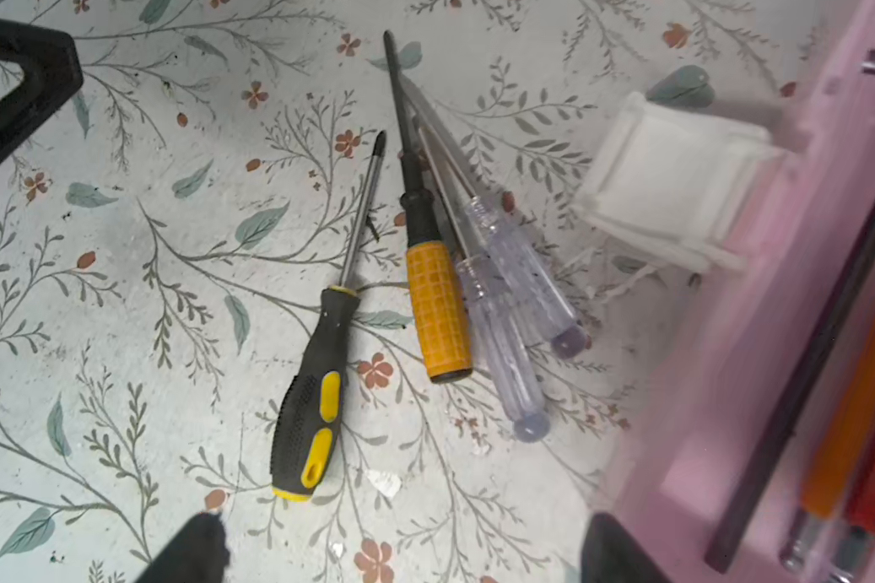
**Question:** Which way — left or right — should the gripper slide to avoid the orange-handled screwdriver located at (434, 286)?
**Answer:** left

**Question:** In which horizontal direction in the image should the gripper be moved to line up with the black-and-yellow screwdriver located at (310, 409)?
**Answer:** left

